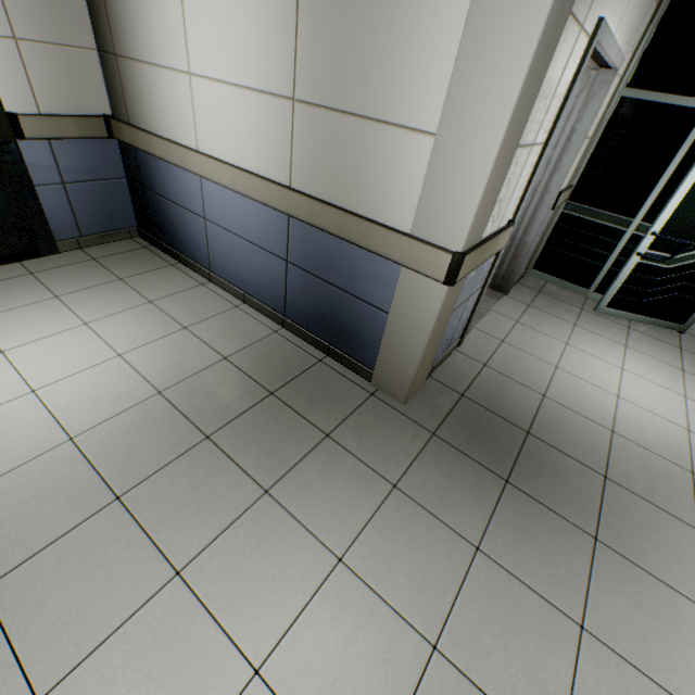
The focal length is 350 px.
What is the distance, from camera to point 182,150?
2.72 m

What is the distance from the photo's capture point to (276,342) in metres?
2.81

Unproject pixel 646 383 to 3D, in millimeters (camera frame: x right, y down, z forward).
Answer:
(2682, 326, 3115)

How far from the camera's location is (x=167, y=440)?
1.98 meters

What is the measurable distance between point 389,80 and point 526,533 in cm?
240

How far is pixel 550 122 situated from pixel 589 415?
6.77 feet

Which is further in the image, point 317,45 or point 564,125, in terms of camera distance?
point 564,125

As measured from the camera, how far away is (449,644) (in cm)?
144

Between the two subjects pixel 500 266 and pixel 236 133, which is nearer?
pixel 236 133

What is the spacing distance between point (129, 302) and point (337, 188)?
2.06m

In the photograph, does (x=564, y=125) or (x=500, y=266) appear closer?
(x=564, y=125)

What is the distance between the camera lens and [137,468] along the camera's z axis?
183 centimetres

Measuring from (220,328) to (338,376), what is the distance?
1.06 meters

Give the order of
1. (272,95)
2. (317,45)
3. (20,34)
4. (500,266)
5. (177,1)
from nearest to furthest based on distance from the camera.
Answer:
1. (317,45)
2. (272,95)
3. (177,1)
4. (20,34)
5. (500,266)

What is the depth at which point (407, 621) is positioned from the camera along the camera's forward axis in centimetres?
148

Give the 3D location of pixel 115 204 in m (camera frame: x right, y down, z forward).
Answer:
(-2.39, -1.47, 3.59)

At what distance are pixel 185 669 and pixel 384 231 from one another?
2.10 metres

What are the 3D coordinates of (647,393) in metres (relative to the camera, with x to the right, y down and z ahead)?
(2.60, 0.40, 3.00)

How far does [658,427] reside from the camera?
268 centimetres

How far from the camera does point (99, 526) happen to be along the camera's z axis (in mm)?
1594

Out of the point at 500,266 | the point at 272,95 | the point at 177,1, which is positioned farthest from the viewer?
the point at 500,266

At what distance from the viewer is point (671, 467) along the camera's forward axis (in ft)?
7.82

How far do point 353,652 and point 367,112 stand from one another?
8.00 feet
